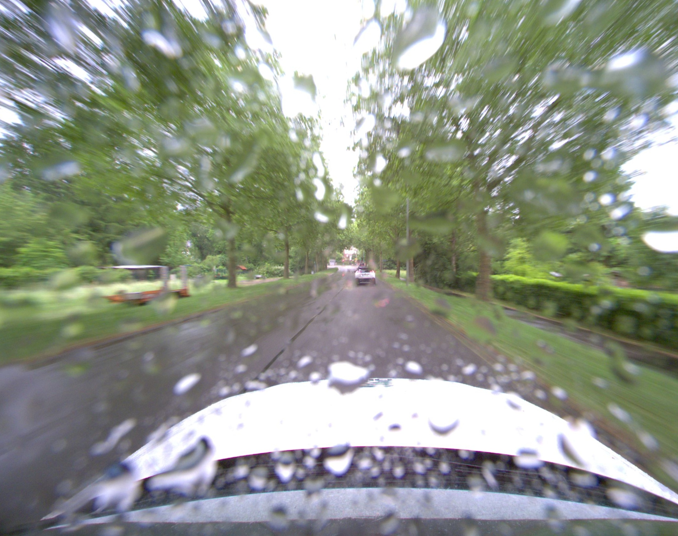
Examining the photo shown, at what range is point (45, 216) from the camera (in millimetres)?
35552

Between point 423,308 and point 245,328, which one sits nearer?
point 245,328

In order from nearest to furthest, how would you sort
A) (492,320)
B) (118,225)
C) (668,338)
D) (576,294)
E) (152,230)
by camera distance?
(492,320) → (668,338) → (576,294) → (118,225) → (152,230)

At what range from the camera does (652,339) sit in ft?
32.3

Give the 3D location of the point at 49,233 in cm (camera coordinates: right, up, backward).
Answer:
(-3215, 383, -3609)

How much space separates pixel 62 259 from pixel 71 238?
18.0 feet

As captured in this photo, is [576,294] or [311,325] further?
[576,294]

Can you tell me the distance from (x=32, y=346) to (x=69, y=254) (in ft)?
138

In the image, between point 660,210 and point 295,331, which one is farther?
point 660,210

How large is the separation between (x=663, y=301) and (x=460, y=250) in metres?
25.0

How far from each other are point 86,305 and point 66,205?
30.8m

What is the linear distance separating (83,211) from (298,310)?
4265 cm

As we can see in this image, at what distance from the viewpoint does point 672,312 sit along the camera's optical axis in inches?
356

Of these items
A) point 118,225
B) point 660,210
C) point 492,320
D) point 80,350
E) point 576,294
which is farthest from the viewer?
point 118,225

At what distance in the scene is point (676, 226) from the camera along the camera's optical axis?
1465 cm

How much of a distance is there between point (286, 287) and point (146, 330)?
45.0 feet

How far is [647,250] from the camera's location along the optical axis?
50.2ft

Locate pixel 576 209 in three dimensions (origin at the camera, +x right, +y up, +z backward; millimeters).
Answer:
(11915, 2891, -13770)

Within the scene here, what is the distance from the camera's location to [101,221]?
41.7 meters

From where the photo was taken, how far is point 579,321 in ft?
44.1

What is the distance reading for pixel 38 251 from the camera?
3078 cm

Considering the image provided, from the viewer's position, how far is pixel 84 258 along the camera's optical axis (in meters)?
41.4

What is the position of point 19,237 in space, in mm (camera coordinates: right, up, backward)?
(-32457, 3115, -33286)
